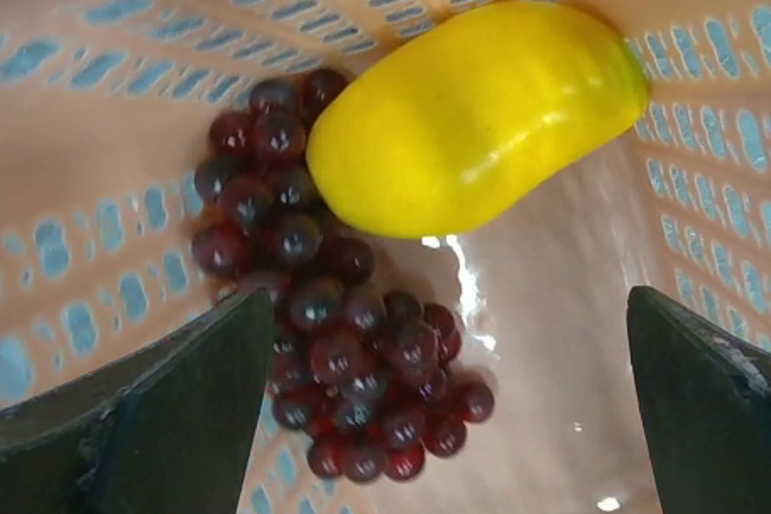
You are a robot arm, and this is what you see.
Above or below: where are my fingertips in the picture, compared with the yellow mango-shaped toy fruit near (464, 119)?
Below.
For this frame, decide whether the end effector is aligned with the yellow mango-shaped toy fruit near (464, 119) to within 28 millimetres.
Yes.
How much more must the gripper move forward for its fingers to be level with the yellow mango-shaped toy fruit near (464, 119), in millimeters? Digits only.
72
